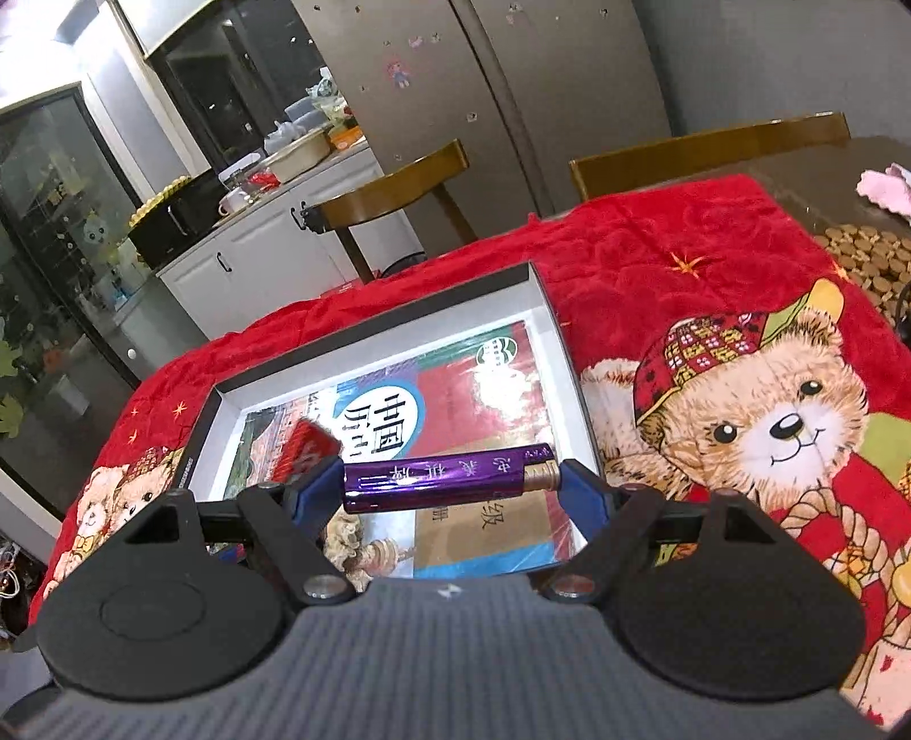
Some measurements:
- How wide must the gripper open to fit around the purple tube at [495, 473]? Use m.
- 0.017 metres
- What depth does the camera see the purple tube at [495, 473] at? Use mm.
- 140 millimetres
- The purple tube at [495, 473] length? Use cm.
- 6.0 centimetres
